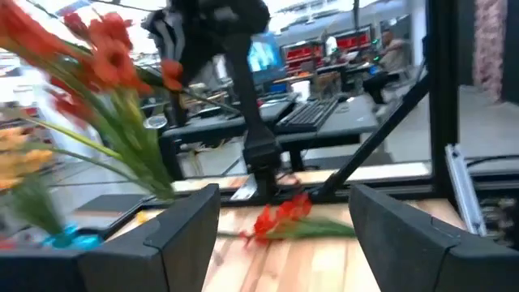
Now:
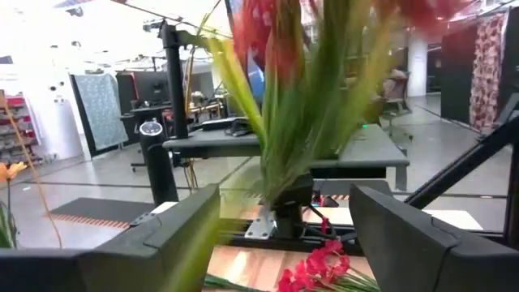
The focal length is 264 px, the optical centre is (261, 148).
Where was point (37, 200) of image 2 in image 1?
[64, 200]
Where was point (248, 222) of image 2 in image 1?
[236, 188]
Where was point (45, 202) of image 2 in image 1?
[71, 201]
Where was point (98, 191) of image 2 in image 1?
[117, 188]
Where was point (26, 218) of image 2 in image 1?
hidden
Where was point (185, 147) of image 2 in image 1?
[183, 134]
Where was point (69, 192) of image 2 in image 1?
[91, 191]
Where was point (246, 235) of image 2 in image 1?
[233, 198]
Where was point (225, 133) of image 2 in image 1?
[218, 118]
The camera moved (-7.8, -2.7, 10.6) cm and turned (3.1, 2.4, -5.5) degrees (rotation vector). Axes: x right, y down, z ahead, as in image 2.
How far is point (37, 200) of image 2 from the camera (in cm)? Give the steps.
Same point in image 1: (64, 200)
Lens distortion: small
Corrected for the turn = (64, 200) rotated by (-3.1, -2.4, 5.5) degrees = (39, 196)
Disparity in y = 196 - 200 = -4 px, too small to triangulate
Depth by eye ≈ 322.0 cm
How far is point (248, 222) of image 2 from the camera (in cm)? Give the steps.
Same point in image 1: (236, 188)
Lens distortion: small
Corrected for the turn = (236, 188) rotated by (-3.1, -2.4, 5.5) degrees = (220, 200)
Disparity in x = 220 - 248 = -28 px
Pixels from centre = 220 - 261 = -41 px
Depth = (focal length · move right - pixels from centre · move ahead) / disparity = (264 · (-7.8) - (-41) · 10.6) / (-28) = (-2059.2 - (-434.6)) / (-28) = -1624.6 / (-28) = 58.0 cm
